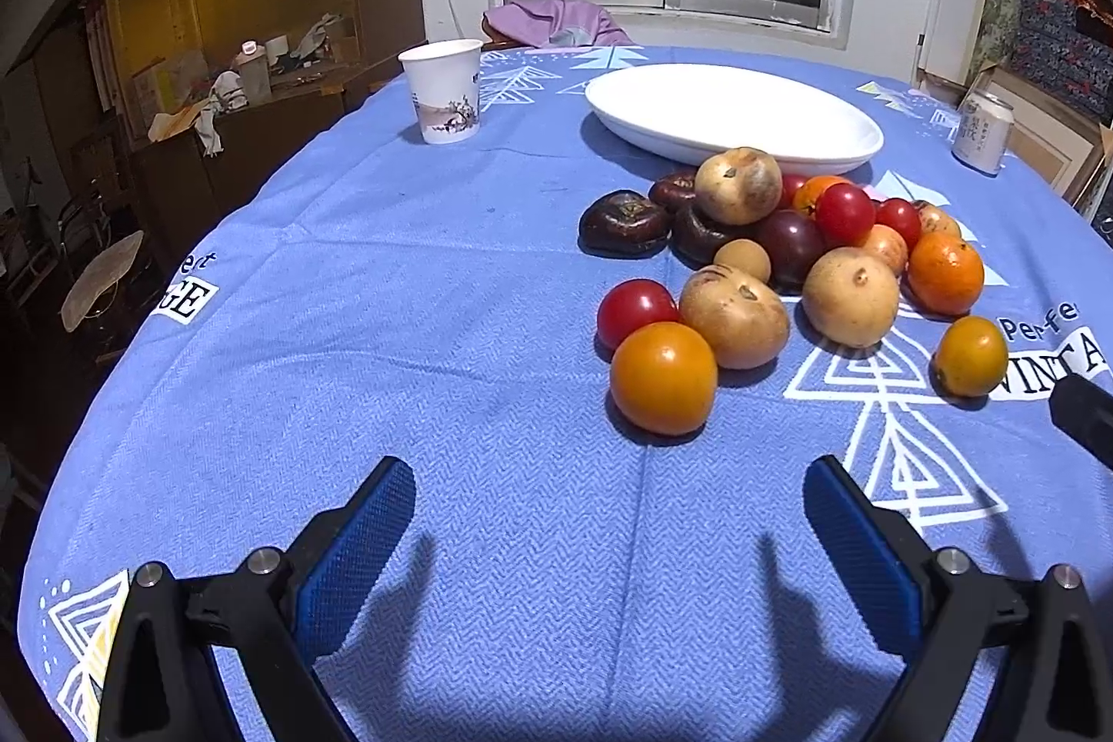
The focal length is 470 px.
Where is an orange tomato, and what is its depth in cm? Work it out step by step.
Pixel: (664, 369)
Opposite edges: (652, 432), (674, 322)
Size in pixels = √((674 − 652)² + (432 − 322)²) = 112 px
True size ≈ 3.7 cm
Depth = focal length × true size ÷ size in pixels = 470 × 3.7 ÷ 112 = 15.5 cm
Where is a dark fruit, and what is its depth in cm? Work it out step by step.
Pixel: (621, 224)
Opposite edges: (579, 223), (670, 223)
Size in pixels = 670 − 579 = 91 px
True size ≈ 4.7 cm
Depth = focal length × true size ÷ size in pixels = 470 × 4.7 ÷ 91 = 24.3 cm
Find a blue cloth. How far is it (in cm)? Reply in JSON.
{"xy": [600, 623], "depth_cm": 11.6}
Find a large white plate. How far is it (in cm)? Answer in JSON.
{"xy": [685, 112], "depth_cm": 40.4}
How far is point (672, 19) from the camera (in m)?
1.25
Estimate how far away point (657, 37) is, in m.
1.29
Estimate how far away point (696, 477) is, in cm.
15.2
